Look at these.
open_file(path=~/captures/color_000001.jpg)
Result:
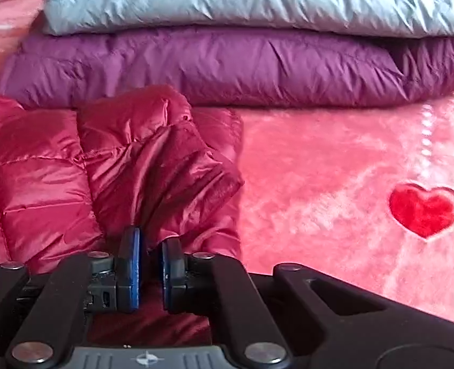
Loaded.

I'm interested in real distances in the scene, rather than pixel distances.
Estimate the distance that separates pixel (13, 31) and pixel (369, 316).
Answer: 0.57 meters.
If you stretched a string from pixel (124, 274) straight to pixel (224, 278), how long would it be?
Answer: 0.03 meters.
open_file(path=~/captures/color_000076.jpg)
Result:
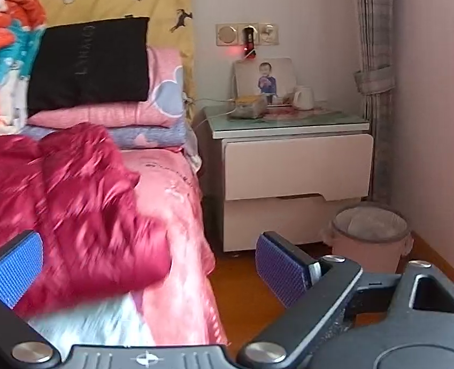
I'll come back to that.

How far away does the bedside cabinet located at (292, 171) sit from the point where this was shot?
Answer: 1.27 meters.
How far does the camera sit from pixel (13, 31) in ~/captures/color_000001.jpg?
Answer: 0.47 meters.
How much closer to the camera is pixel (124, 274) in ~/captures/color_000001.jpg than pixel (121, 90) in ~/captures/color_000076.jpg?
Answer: 0.91 meters.
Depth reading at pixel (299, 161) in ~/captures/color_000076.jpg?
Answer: 1.26 meters.
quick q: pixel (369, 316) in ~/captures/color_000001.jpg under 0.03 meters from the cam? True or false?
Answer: False.
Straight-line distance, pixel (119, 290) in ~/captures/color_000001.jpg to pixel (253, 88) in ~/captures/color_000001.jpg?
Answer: 0.25 meters.
